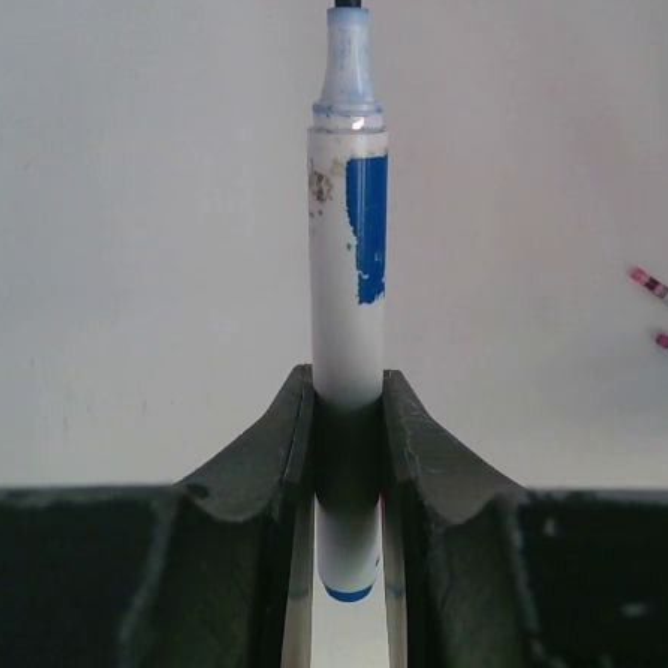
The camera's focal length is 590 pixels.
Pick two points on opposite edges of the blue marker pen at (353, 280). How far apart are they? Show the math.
Real size ≈ 1.4 cm
Opposite edges: (310, 280), (384, 280)
Size in pixels = 384 - 310 = 74 px
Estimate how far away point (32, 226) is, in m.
0.402
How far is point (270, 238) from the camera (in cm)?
42.4
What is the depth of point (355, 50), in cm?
10.0
